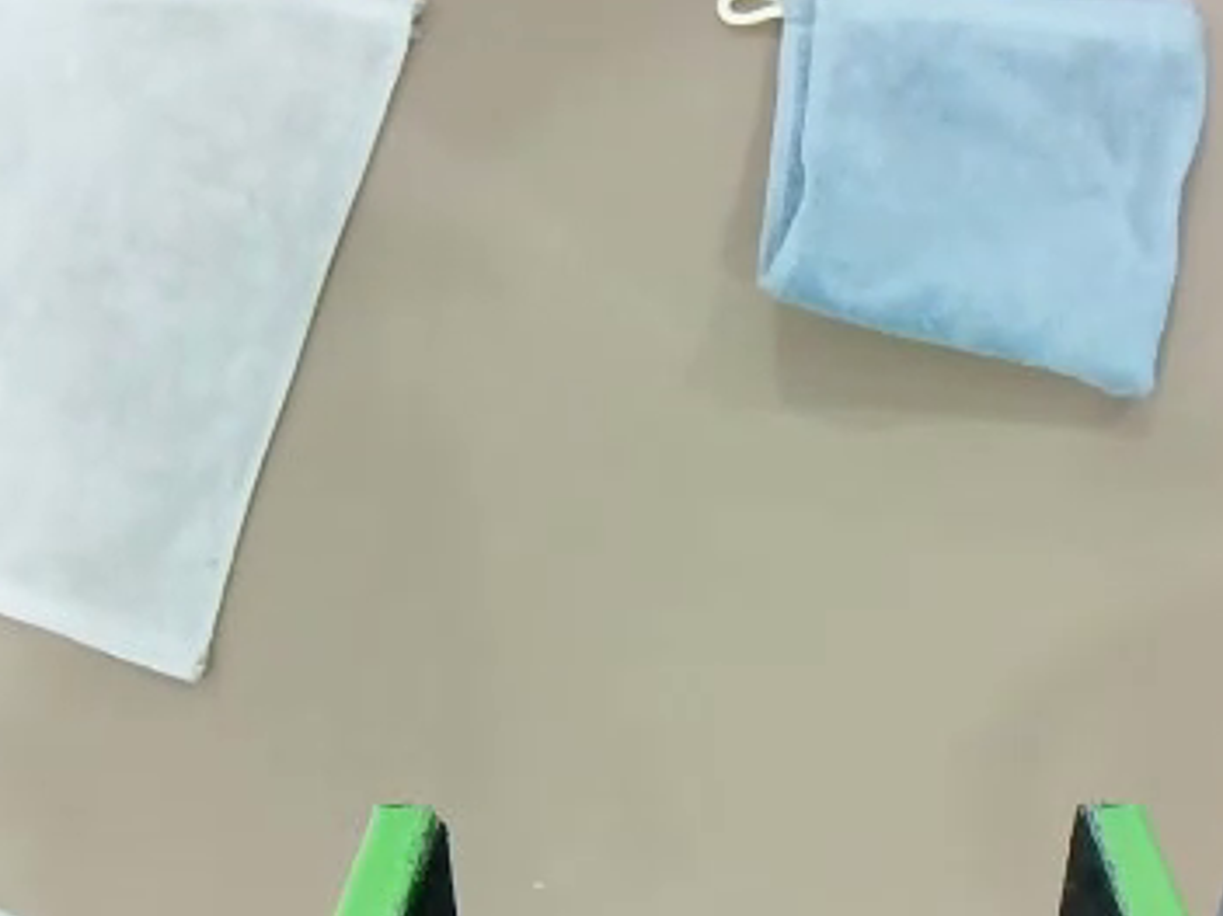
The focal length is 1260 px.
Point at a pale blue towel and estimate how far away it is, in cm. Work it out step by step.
Position in the image: (984, 151)
Opposite edges: (774, 111), (1182, 201)
Apparent size = sqrt((1182 - 774)**2 + (201 - 111)**2) = 418 px
Real size ~ 17.6 cm
Distance = focal length * real size / apparent size = 1260 * 17.6 / 418 = 53.1 cm
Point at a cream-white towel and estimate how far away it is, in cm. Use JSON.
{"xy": [71, 294], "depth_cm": 56.3}
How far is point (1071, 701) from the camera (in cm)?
48.8
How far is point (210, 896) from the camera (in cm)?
51.8
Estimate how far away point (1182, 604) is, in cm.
48.8
